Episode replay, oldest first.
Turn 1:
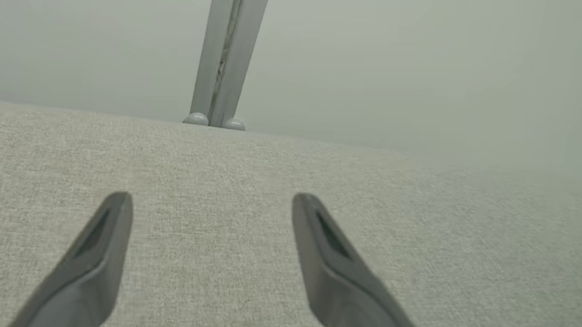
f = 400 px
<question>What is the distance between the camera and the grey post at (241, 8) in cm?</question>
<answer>About 58.8 cm from the camera.</answer>
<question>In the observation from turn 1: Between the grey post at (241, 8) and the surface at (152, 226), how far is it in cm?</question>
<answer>The distance is about 45.6 cm.</answer>
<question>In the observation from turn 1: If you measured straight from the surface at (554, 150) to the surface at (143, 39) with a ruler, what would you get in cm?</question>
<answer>Somewhere around 90.3 cm.</answer>
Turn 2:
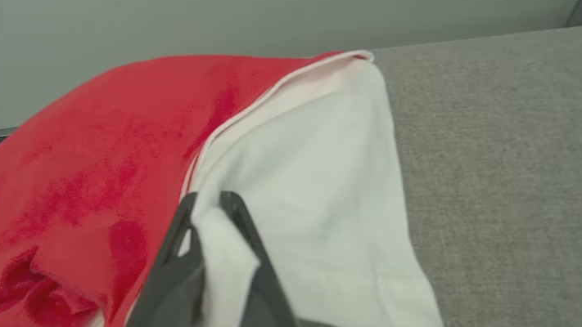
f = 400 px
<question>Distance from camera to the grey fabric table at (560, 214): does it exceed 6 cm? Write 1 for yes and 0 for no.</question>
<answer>1</answer>
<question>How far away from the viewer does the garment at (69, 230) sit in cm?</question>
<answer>Approximately 14.4 cm.</answer>
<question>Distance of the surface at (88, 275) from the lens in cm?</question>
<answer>Looks like 13.1 cm.</answer>
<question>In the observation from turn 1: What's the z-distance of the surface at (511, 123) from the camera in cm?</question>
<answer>The surface at (511, 123) sits about 90.3 cm away.</answer>
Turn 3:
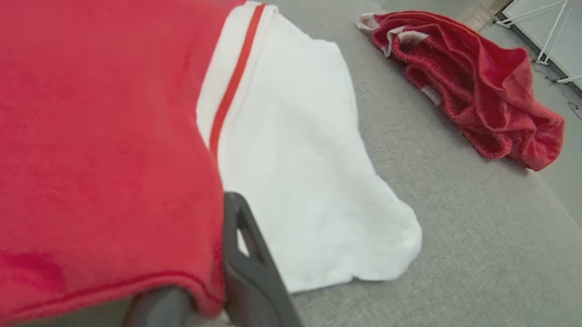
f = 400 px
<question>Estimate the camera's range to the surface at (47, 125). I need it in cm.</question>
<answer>The camera is 9.1 cm from the surface at (47, 125).</answer>
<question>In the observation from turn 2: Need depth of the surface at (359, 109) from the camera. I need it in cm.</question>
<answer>Depth: 18.4 cm.</answer>
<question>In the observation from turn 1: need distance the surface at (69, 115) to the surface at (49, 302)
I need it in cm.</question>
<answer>They're about 29.0 cm apart.</answer>
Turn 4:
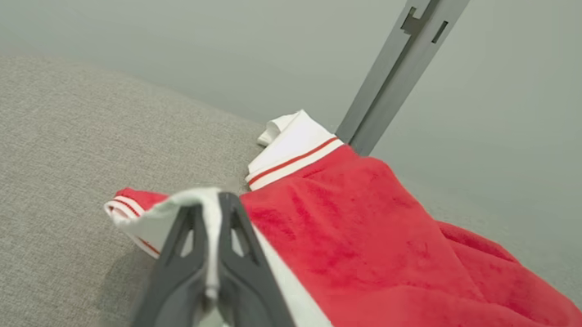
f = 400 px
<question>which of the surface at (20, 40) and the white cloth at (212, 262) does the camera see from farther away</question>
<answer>I'd go with the surface at (20, 40).</answer>
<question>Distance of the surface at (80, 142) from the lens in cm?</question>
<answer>Estimated at 29.0 cm.</answer>
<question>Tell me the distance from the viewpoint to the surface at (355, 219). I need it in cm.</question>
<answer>Estimated at 29.9 cm.</answer>
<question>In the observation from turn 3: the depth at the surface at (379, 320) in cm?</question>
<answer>The surface at (379, 320) sits about 16.6 cm away.</answer>
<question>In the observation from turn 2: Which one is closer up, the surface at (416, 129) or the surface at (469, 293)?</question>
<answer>The surface at (469, 293) is nearer.</answer>
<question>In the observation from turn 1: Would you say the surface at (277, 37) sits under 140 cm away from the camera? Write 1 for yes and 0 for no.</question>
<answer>1</answer>
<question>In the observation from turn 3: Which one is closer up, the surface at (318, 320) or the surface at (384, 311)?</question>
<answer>I'd say the surface at (318, 320).</answer>
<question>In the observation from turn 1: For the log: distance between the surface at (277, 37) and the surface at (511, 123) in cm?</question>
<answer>53.9 cm or so.</answer>
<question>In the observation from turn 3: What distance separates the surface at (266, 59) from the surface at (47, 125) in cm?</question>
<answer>Around 8.9 cm, point to point.</answer>
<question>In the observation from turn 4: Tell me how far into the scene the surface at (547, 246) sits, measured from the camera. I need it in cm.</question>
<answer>About 46.8 cm.</answer>
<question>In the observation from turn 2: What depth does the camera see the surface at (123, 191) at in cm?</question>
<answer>It's about 16.2 cm away.</answer>
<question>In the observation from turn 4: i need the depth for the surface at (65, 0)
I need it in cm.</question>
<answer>63.7 cm or so.</answer>
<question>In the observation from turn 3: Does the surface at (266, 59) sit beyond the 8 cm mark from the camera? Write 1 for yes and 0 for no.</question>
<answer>1</answer>
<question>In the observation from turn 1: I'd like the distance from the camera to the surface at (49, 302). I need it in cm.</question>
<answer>Estimated at 6.2 cm.</answer>
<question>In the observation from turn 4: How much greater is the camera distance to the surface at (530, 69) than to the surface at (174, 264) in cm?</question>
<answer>Around 64.1 cm deeper.</answer>
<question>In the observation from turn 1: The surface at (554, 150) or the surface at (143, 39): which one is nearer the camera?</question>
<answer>The surface at (143, 39).</answer>
